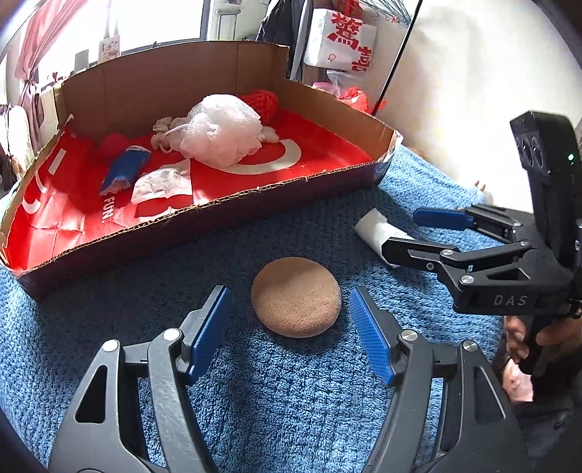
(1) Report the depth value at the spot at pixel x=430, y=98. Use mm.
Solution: 738
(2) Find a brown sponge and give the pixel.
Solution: x=296, y=297
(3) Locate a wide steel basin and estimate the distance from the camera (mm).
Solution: not in frame
